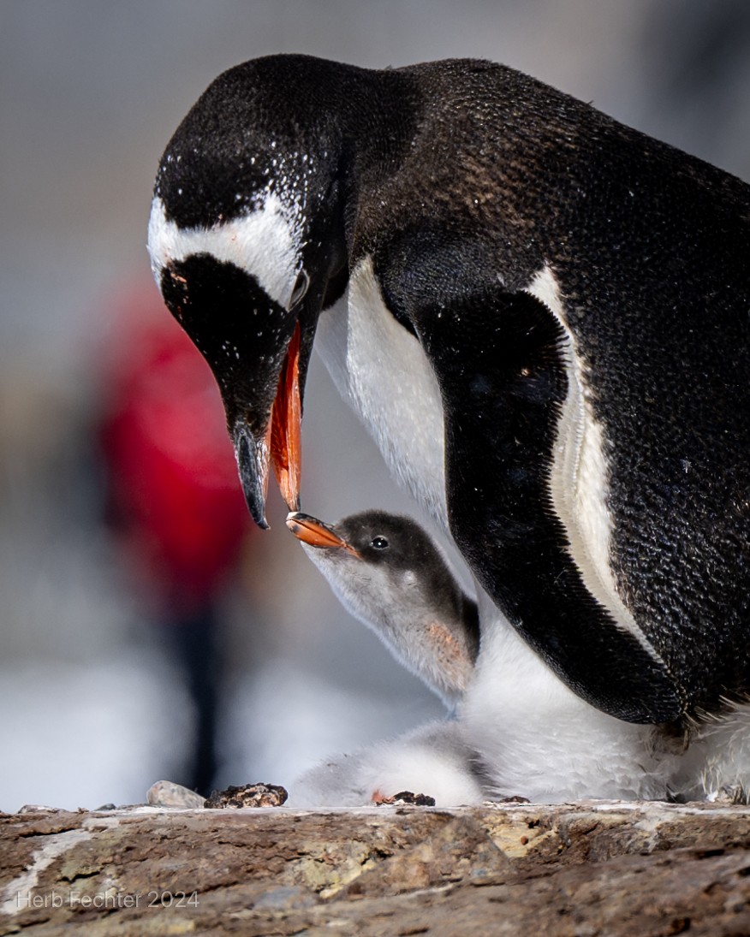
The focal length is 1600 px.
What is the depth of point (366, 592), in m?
3.777
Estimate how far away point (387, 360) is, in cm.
333.6
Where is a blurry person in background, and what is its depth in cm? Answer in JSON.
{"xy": [173, 501], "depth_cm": 479.1}
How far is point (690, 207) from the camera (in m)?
3.119
